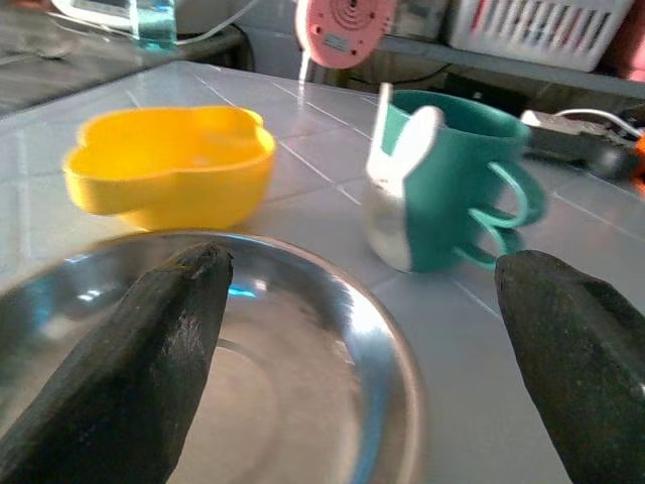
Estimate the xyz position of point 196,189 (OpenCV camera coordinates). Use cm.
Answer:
(-6.1, -2.3, 20.2)

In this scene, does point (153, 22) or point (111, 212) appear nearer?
point (111, 212)

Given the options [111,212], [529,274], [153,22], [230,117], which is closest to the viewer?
[529,274]

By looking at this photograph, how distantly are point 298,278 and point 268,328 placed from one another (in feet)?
0.087

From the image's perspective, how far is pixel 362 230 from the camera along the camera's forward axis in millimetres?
285

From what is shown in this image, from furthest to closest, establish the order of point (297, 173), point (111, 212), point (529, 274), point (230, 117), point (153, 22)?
1. point (153, 22)
2. point (297, 173)
3. point (230, 117)
4. point (111, 212)
5. point (529, 274)

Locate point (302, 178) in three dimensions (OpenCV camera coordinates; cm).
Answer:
(-1.4, -4.8, 34.5)

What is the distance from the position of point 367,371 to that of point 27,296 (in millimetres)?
138

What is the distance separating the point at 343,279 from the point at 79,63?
0.567 meters

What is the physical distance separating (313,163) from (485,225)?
20.1cm

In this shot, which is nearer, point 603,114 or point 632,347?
point 632,347

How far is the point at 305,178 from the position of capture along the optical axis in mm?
345

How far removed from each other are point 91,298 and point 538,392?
175 millimetres

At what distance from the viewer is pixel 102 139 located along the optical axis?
0.763ft

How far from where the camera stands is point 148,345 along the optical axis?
0.201ft

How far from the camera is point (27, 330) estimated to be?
16.0 cm

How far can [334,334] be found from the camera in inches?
6.98

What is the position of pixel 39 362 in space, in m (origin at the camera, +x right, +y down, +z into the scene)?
(-0.109, 0.049, 0.159)

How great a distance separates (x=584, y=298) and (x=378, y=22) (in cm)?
59.7

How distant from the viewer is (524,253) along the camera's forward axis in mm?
91

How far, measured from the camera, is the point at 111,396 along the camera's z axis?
0.054 metres

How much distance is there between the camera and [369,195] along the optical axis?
0.797 ft

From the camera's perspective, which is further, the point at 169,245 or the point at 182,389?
the point at 169,245
